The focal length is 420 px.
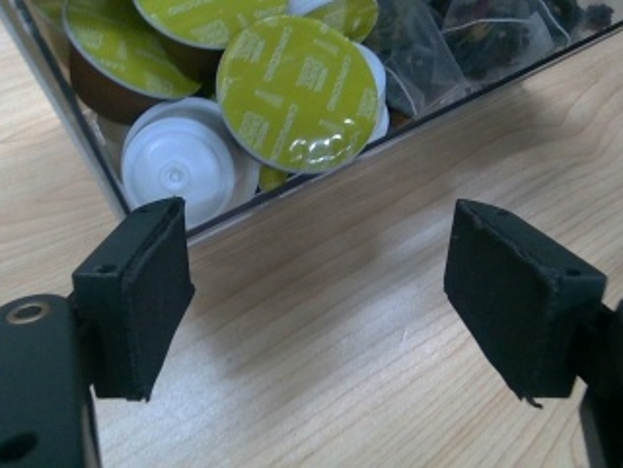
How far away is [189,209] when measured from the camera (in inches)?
5.07

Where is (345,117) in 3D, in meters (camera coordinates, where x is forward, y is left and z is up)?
(0.135, -0.011, 0.037)

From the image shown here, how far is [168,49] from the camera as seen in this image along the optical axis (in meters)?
0.151

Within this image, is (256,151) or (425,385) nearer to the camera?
(256,151)

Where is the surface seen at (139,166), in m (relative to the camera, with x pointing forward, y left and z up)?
(0.131, 0.055, 0.021)

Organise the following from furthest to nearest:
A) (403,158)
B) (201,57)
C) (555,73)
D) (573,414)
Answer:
(555,73)
(403,158)
(573,414)
(201,57)

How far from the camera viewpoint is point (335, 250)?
210 millimetres

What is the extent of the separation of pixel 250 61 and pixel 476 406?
0.157m

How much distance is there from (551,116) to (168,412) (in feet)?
0.894

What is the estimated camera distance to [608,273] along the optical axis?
0.692 ft

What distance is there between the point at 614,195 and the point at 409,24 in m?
0.149

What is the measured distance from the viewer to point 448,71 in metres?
0.173

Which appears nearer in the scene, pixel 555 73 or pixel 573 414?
pixel 573 414

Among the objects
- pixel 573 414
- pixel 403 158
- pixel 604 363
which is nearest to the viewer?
pixel 604 363

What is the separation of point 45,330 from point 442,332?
0.165 m

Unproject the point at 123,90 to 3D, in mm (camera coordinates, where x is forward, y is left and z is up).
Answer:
(141, 65, 49)

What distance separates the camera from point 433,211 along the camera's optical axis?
0.738 feet

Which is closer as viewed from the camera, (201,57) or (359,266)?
(201,57)

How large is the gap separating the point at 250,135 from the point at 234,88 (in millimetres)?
15

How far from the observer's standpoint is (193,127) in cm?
13.5

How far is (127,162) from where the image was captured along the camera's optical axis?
0.133 metres

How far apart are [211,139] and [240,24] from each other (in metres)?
0.039

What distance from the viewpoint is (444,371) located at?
0.181m
